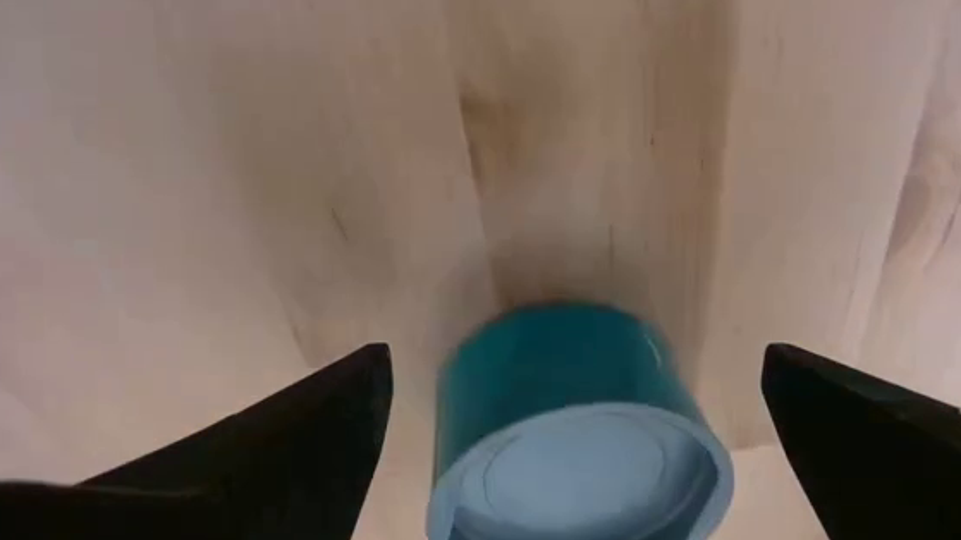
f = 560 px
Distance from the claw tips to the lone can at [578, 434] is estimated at 1.6 centimetres.
